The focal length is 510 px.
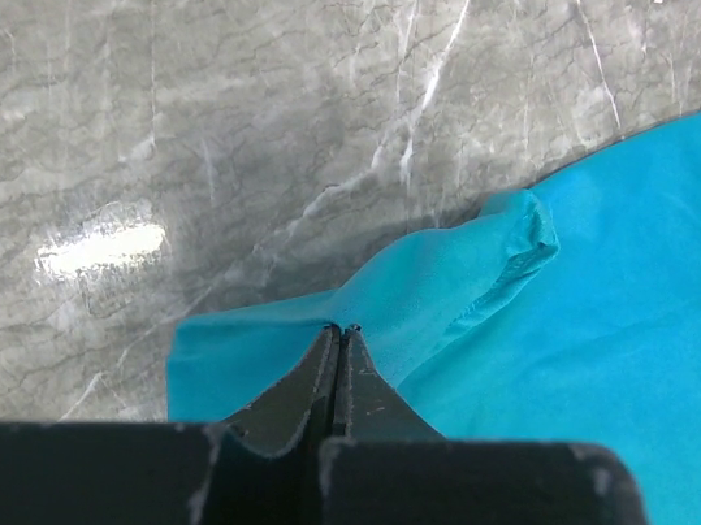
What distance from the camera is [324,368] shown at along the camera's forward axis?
10.8 centimetres

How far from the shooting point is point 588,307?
0.295 meters

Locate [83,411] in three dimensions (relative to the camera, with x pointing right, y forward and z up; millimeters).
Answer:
(-117, 223, -65)

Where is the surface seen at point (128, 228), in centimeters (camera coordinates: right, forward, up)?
(-9.6, 22.3, 1.5)

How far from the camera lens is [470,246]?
0.798ft

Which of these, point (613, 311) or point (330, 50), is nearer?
point (330, 50)

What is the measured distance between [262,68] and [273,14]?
0.081 ft

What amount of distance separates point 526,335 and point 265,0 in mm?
215

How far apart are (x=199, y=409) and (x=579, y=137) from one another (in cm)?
24.8

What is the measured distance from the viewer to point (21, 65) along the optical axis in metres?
0.207

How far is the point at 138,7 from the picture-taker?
0.218m

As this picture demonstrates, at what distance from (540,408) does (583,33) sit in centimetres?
21.5

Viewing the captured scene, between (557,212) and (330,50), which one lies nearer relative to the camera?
(330,50)

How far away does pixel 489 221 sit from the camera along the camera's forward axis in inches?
10.02

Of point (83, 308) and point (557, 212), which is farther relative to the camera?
point (557, 212)

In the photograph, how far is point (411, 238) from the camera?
0.239 m

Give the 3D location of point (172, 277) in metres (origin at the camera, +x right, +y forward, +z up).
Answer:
(-0.080, 0.229, -0.007)

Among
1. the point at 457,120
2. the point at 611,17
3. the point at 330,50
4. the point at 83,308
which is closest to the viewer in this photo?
the point at 83,308

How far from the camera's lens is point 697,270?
12.56 inches

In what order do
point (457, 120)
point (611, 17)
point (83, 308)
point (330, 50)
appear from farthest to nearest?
point (611, 17)
point (457, 120)
point (330, 50)
point (83, 308)

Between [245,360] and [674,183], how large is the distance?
10.83 inches

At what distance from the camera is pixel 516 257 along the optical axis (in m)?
0.271

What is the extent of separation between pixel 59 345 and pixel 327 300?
0.116m
